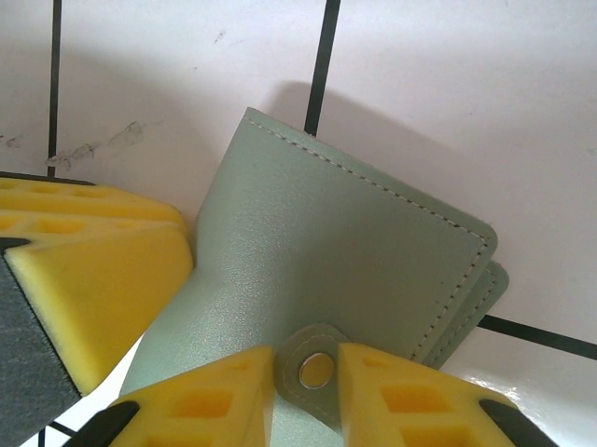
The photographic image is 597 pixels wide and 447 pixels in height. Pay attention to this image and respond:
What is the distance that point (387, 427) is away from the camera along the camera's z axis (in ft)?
0.18

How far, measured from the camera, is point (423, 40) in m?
0.09

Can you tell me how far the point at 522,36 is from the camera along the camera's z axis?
0.09 metres

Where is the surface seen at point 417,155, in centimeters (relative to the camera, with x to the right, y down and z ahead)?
(3.2, -1.9, 9.8)

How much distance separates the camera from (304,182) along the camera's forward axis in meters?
0.09

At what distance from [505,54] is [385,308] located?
68 mm

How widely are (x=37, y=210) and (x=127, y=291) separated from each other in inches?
1.47

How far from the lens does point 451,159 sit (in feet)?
0.31

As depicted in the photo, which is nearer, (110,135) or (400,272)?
(400,272)

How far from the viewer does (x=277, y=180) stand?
92mm

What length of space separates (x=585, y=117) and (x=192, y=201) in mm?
110

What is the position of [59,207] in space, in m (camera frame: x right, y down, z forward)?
(-0.065, -0.005, 0.099)

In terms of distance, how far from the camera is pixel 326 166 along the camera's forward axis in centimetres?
8.9

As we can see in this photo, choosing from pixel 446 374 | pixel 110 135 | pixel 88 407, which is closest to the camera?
pixel 446 374

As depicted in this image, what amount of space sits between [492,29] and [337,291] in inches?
2.92

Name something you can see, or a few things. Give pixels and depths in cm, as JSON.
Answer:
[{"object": "folded card holder", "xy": [344, 251], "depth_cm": 9.0}]

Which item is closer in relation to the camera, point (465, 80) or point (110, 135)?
point (465, 80)

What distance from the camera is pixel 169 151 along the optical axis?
0.12m
